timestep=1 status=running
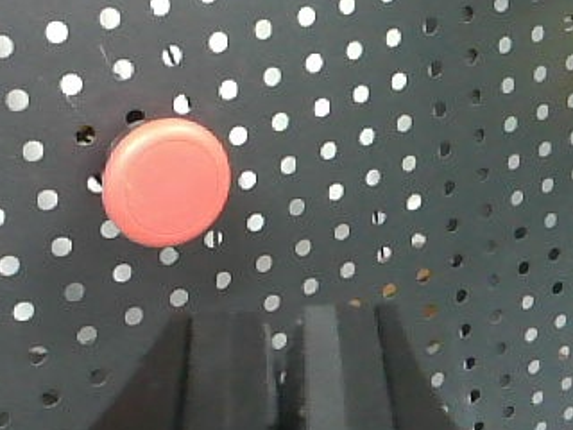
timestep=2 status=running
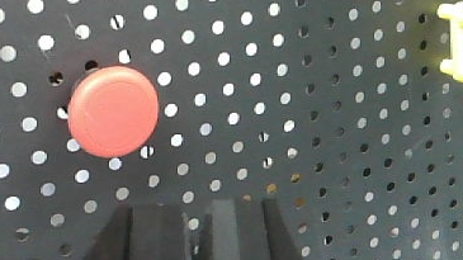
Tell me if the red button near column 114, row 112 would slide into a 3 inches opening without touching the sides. yes
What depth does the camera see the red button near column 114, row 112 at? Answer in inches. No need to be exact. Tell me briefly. Estimated at 10 inches.
